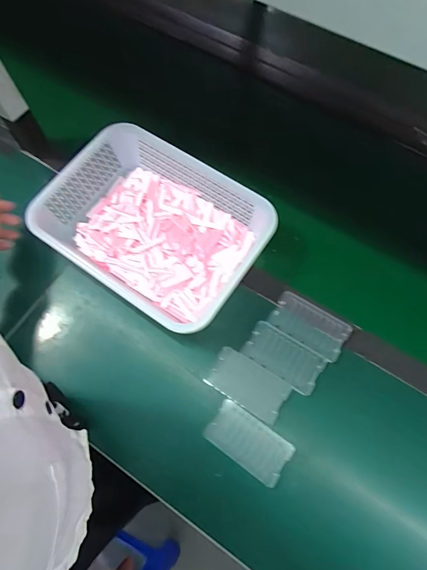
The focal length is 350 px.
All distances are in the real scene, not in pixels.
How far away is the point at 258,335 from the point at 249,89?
50.5 centimetres

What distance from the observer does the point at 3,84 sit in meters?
0.544

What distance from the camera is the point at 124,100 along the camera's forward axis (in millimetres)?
744

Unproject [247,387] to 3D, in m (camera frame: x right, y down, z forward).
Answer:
(0.051, 0.156, 0.535)

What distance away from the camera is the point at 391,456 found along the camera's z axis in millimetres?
534

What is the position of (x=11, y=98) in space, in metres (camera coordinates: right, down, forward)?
(-0.319, -0.295, 0.564)

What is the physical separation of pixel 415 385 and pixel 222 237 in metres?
0.385

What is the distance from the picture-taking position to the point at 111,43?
0.707 meters

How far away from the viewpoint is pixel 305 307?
575 mm

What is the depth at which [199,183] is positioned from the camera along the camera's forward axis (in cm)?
60.3

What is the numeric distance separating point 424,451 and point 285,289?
1.047 ft

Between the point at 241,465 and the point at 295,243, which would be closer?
the point at 241,465

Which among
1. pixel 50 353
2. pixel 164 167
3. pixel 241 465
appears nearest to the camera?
pixel 241 465

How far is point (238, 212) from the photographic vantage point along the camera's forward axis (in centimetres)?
60.2

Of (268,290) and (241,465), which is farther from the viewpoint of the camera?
(268,290)

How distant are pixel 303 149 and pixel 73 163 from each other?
42.6 centimetres

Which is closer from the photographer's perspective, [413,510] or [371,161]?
[413,510]

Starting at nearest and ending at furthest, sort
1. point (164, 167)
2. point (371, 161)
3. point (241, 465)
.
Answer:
point (241, 465)
point (164, 167)
point (371, 161)

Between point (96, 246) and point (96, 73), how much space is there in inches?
14.90

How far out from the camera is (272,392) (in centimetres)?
53.0

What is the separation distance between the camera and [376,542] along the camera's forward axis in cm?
49.5

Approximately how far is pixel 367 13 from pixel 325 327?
42.3cm

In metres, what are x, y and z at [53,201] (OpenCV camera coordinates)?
(-0.263, -0.138, 0.587)
